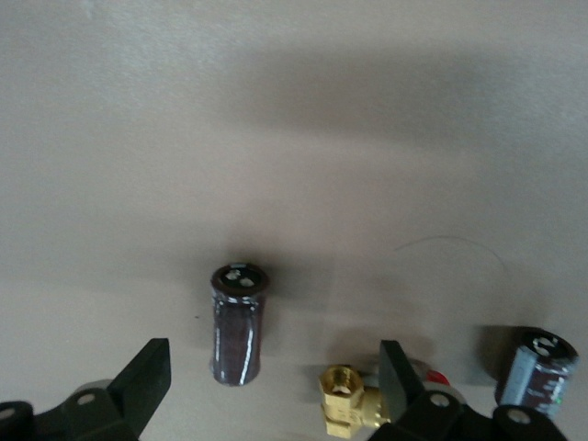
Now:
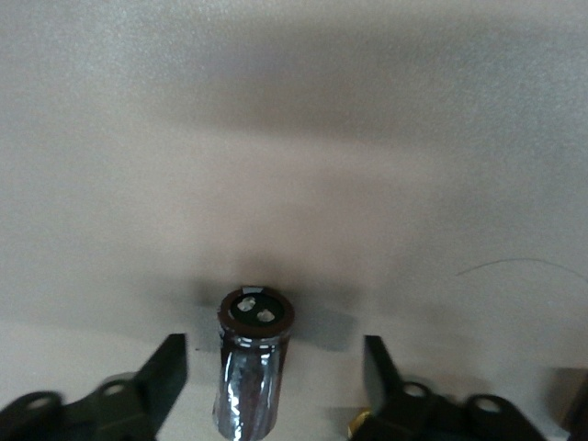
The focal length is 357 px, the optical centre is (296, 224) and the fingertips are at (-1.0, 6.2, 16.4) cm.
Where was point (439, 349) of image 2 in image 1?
[387, 312]
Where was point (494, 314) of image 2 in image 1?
[428, 282]
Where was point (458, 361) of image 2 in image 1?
[403, 322]
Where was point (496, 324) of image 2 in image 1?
[430, 291]
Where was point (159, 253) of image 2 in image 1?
[158, 234]
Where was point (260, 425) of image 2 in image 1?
[247, 372]
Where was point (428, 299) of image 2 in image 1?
[374, 270]
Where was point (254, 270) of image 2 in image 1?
[238, 249]
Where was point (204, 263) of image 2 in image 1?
[199, 243]
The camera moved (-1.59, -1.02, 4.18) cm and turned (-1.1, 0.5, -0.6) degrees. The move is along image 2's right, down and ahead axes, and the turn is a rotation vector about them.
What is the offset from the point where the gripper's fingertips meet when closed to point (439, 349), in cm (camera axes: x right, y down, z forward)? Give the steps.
Same point in image 1: (387, 312)
Lens distortion: small
With the camera's turn undone = (387, 312) rotated by (1.1, -0.5, 0.6) degrees = (382, 306)
Parallax in x = 382 - 439 = -57 px
Pixels from centre = 382 - 296 = 86 px
Depth = (focal length * move right - pixels from centre * move ahead) / parallax = (357 * (-1.59) - 86 * 4.18) / (-57) = (-567.63 - 359.48) / (-57) = -927.11 / (-57) = 16.3 cm
Right of the camera = (x - centre x) * depth / focal length = (439 - 296) * 16.3 / 357 = 6.5 cm
Down from the camera = (y - centre y) * depth / focal length = (349 - 224) * 16.3 / 357 = 5.7 cm
From the fingertips = (right, down, depth) - fingertips = (6.5, 5.7, 16.3) - (-1.0, 6.2, 16.4) = (7.5, -0.5, -0.1) cm
Is that point where the fingertips would close? no
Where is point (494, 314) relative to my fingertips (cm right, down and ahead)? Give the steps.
Same point in image 1: (428, 282)
Lens distortion: small
With the camera's turn undone = (428, 282) rotated by (1.1, -0.5, 0.6) degrees = (424, 276)
Parallax in x = 424 - 494 = -70 px
Pixels from centre = 424 - 296 = 128 px
Depth = (focal length * move right - pixels from centre * move ahead) / parallax = (357 * (-1.59) - 128 * 4.18) / (-70) = (-567.63 - 535.04) / (-70) = -1102.67 / (-70) = 15.8 cm
Right of the camera = (x - centre x) * depth / focal length = (494 - 296) * 15.8 / 357 = 8.8 cm
Down from the camera = (y - centre y) * depth / focal length = (314 - 224) * 15.8 / 357 = 4.0 cm
From the fingertips = (right, down, depth) - fingertips = (8.8, 4.0, 15.8) - (-1.0, 6.2, 16.4) = (9.8, -2.2, -0.6) cm
Is that point where the fingertips would close? no
